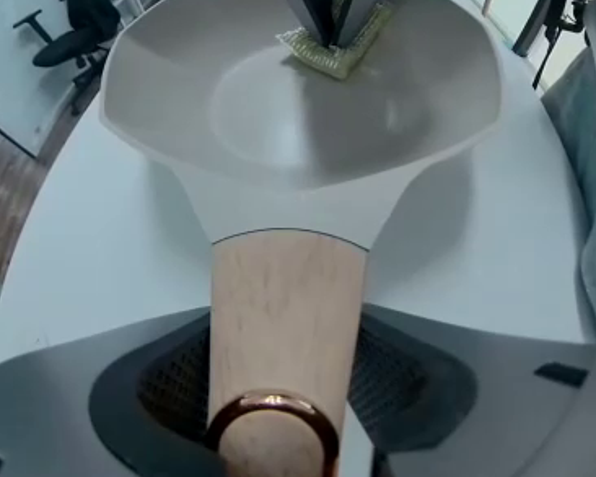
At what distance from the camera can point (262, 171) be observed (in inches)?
7.61

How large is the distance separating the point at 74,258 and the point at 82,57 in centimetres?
191.9

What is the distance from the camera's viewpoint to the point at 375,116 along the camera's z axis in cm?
20.5

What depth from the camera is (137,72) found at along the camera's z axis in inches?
5.89

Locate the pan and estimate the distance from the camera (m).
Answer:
(240, 95), 0.213 m

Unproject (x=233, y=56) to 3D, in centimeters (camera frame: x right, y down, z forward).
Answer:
(-7.0, -20.0, 21.7)

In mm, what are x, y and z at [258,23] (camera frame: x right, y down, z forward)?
(-41, -238, 206)

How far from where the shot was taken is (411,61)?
0.638 ft

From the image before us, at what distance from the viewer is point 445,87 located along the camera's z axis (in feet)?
0.573

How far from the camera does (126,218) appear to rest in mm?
188

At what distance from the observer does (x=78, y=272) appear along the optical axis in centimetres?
17.6

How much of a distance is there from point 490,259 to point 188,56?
333mm

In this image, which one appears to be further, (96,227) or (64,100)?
(64,100)

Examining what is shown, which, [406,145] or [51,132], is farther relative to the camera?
[51,132]

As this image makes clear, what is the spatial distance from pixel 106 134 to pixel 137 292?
18.3 cm

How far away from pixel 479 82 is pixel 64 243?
39.2 centimetres

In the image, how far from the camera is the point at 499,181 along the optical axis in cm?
18.8
